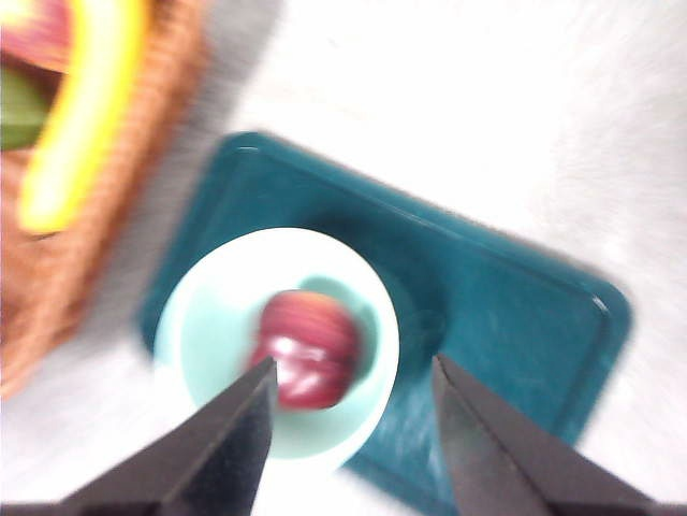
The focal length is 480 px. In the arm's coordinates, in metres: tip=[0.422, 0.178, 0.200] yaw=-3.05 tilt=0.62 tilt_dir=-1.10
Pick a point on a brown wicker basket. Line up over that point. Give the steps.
Brown wicker basket: at (50, 271)
Spot straight below the gripper: (423, 363)
Gap right in the image ≈ -0.198 m
Gap up in the image ≈ 0.047 m
Image right, in the arm's axes = (cos(yaw), sin(yaw)) = (cos(-3.05), sin(-3.05)) = (-0.996, -0.091)
Image up, in the arm's axes = (-sin(yaw), cos(yaw)) = (0.091, -0.996)
Move = gap right · image right + gap up · image up = -0.198 · (-0.996, -0.091) + 0.047 · (0.091, -0.996) = (0.201, -0.029) m
New position = tip + move = (0.422, 0.178) + (0.201, -0.029) = (0.623, 0.149) m
Distance to move = √(0.201² + (-0.029)²) = 0.203 m
Lined up to begin with (within 0.02 m)? 0.203 ≥ 0.02, so no
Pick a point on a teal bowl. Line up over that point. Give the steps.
Teal bowl: at (208, 323)
Spot straight below the gripper: (423, 363)
Gap right in the image ≈ -0.115 m
Gap up in the image ≈ 0.021 m
Image right, in the arm's axes = (cos(yaw), sin(yaw)) = (cos(-3.05), sin(-3.05)) = (-0.996, -0.091)
Image up, in the arm's axes = (-sin(yaw), cos(yaw)) = (0.091, -0.996)
Move = gap right · image right + gap up · image up = -0.115 · (-0.996, -0.091) + 0.021 · (0.091, -0.996) = (0.116, -0.010) m
New position = tip + move = (0.422, 0.178) + (0.116, -0.010) = (0.538, 0.168) m
Distance to move = √(0.116² + (-0.010)²) = 0.116 m
Lined up to begin with (within 0.02 m)? 0.116 ≥ 0.02, so no
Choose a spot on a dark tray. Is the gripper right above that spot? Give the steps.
Dark tray: at (535, 325)
Spot straight below the gripper: (423, 363)
Gap right in the image ≈ 0.062 m
Gap up in the image ≈ 0.022 m
Image right, in the arm's axes = (cos(yaw), sin(yaw)) = (cos(-3.05), sin(-3.05)) = (-0.996, -0.091)
Image up, in the arm's axes = (-sin(yaw), cos(yaw)) = (0.091, -0.996)
Move = gap right · image right + gap up · image up = 0.062 · (-0.996, -0.091) + 0.022 · (0.091, -0.996) = (-0.060, -0.028) m
New position = tip + move = (0.422, 0.178) + (-0.060, -0.028) = (0.362, 0.150) m
Distance to move = √((-0.060)² + (-0.028)²) = 0.066 m
Lined up (within 0.02 m)? 0.066 ≥ 0.02, so no
